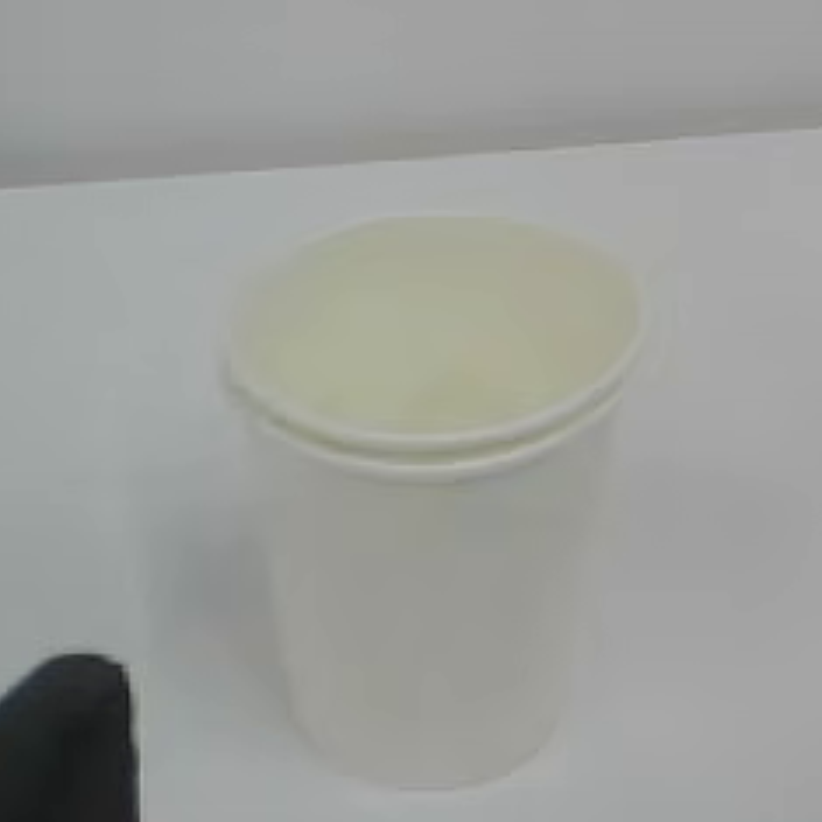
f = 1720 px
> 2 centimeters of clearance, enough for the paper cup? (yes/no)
no
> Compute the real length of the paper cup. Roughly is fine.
10 centimeters
